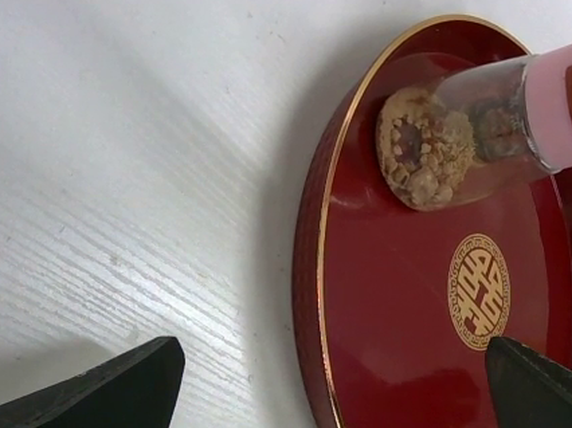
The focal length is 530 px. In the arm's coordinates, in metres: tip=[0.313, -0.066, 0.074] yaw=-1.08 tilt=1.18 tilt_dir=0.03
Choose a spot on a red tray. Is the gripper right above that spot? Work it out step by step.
Red tray: at (404, 290)
Going straight down, the gripper lands at: (212, 347)
Gap right in the image ≈ 0.106 m
Gap up in the image ≈ 0.028 m
Image right, in the arm's axes = (cos(yaw), sin(yaw)) = (cos(-1.08), sin(-1.08)) = (0.471, -0.882)
Image up, in the arm's axes = (-sin(yaw), cos(yaw)) = (0.882, 0.471)
Move = gap right × image right + gap up × image up = 0.106 × (0.471, -0.882) + 0.028 × (0.882, 0.471) = (0.075, -0.080) m
Goal = tip + move = (0.313, -0.066) + (0.075, -0.080) = (0.388, -0.146) m
Distance to move = √(0.075² + (-0.080)²) = 0.110 m
Lined up (within 0.02 m)? 0.110 ≥ 0.02, so no
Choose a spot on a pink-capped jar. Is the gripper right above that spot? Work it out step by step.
Pink-capped jar: at (467, 134)
Going straight down, the gripper lands at: (212, 347)
Gap right in the image ≈ 0.087 m
Gap up in the image ≈ 0.091 m
Image right, in the arm's axes = (cos(yaw), sin(yaw)) = (cos(-1.08), sin(-1.08)) = (0.471, -0.882)
Image up, in the arm's axes = (-sin(yaw), cos(yaw)) = (0.882, 0.471)
Move = gap right × image right + gap up × image up = 0.087 × (0.471, -0.882) + 0.091 × (0.882, 0.471) = (0.121, -0.034) m
Goal = tip + move = (0.313, -0.066) + (0.121, -0.034) = (0.434, -0.100) m
Distance to move = √(0.121² + (-0.034)²) = 0.126 m
Lined up (within 0.02 m)? 0.126 ≥ 0.02, so no
